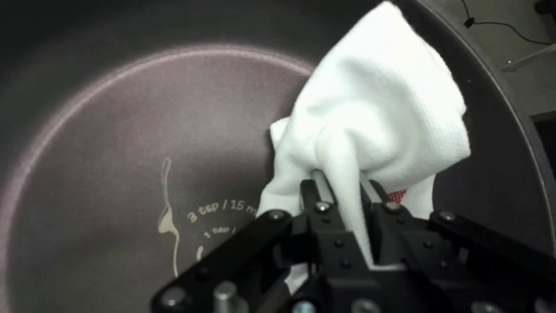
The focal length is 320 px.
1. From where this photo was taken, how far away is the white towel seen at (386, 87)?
The estimated depth of the white towel seen at (386, 87) from the camera is 142 millimetres.
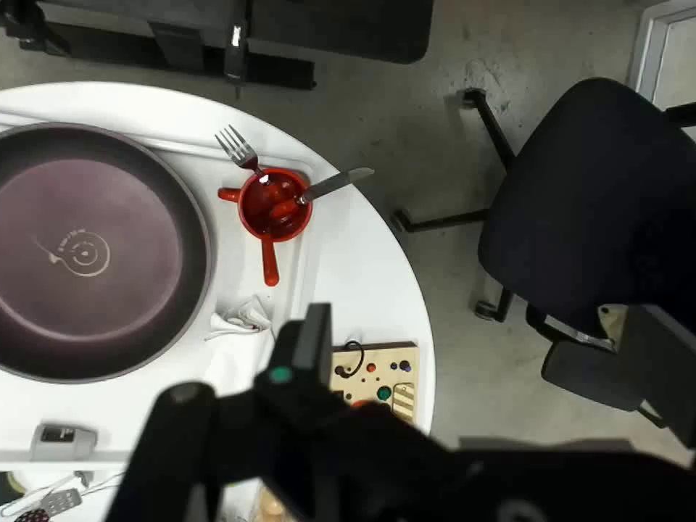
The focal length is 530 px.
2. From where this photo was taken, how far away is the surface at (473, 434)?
The estimated depth of the surface at (473, 434) from the camera is 1743 millimetres.
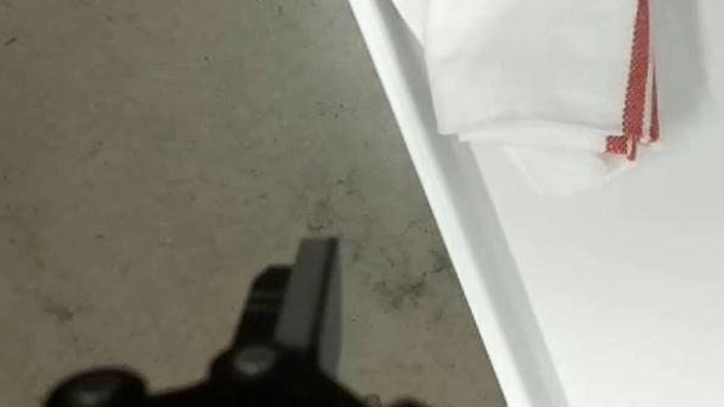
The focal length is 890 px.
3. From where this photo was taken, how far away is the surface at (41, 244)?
The estimated depth of the surface at (41, 244) from the camera is 1512 millimetres.
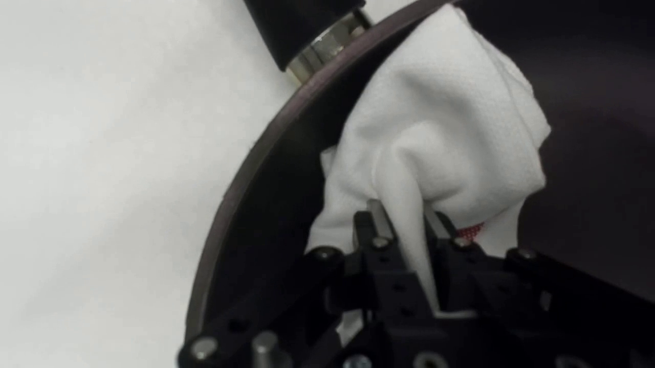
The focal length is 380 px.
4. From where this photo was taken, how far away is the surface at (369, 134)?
The estimated depth of the surface at (369, 134) from the camera is 153 millimetres.
